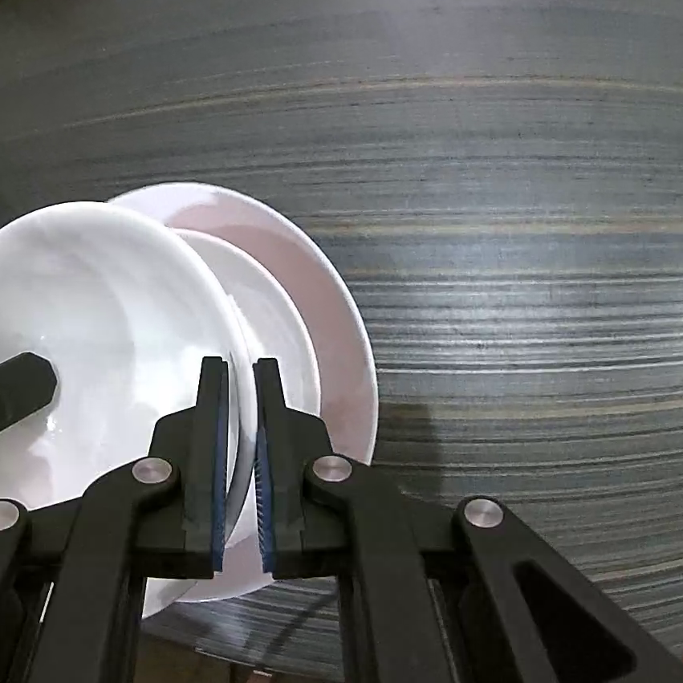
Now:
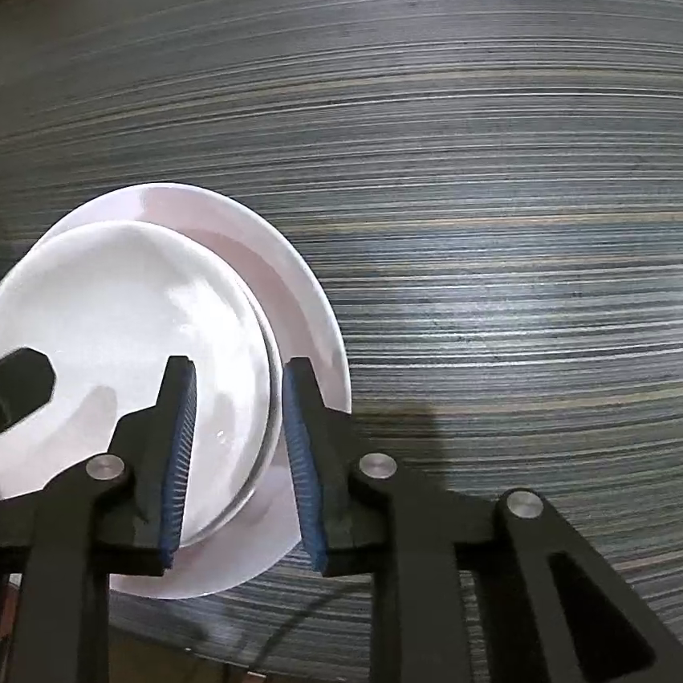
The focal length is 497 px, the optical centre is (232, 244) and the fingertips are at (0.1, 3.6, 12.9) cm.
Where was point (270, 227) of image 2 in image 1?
[295, 228]
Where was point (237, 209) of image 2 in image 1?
[262, 210]
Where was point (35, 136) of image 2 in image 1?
[52, 130]
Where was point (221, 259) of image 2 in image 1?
[255, 266]
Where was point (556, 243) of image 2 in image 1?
[574, 252]
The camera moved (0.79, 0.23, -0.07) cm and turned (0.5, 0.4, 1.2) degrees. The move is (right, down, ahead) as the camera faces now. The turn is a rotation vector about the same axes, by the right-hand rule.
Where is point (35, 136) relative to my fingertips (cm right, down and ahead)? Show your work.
Match in image 1: (52, 130)
Lens distortion: too large to triangulate
Depth by eye ≈ 30.4 cm
Right of the camera ≈ -13.0 cm
Down from the camera ≈ -7.1 cm
From the fingertips = (right, down, depth) - fingertips = (-13.0, -7.1, 30.4) - (0.1, 3.6, 12.9) = (-13.1, -10.7, 17.5) cm
Is that point where the fingertips would close? no
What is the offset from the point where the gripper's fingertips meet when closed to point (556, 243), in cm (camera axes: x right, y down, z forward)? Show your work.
Match in image 1: (574, 252)
Lens distortion: too large to triangulate
Depth by eye ≈ 17.7 cm
Right of the camera ≈ 13.7 cm
Down from the camera ≈ 0.0 cm
From the fingertips = (right, down, depth) - fingertips = (13.7, 0.0, 17.7) - (0.1, 3.6, 12.9) = (13.6, -3.6, 4.8) cm
Is that point where the fingertips would close? no
